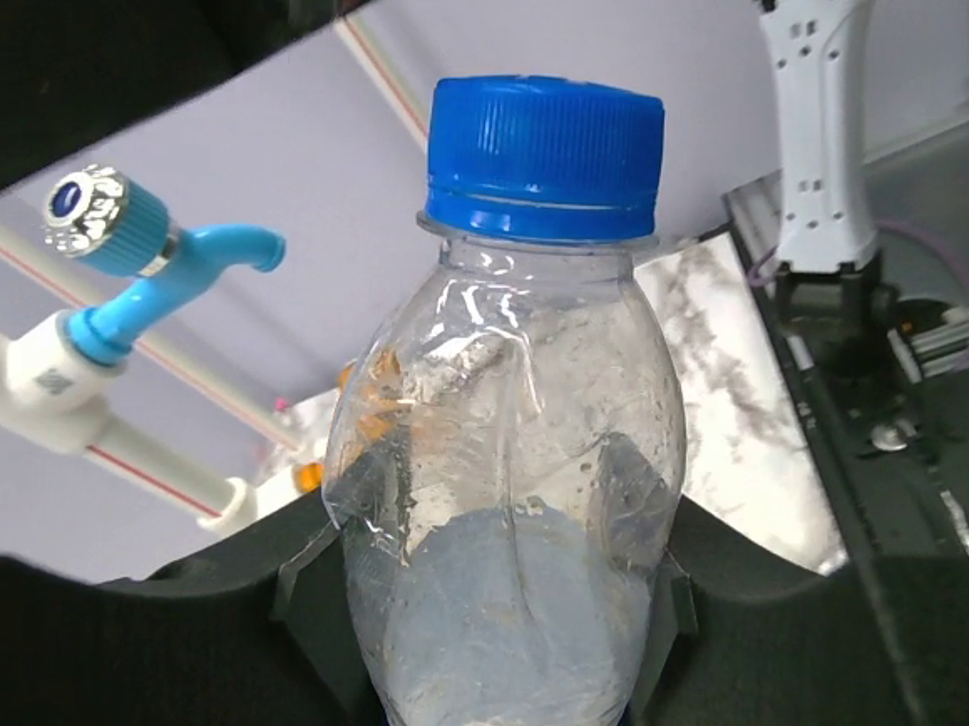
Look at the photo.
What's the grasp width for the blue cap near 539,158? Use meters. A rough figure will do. roughly 0.02m
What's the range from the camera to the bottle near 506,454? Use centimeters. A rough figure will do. roughly 8cm
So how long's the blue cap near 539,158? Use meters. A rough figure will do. roughly 0.03m
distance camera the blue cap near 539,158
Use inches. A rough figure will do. roughly 3in
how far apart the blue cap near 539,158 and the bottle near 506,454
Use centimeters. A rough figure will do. roughly 4cm
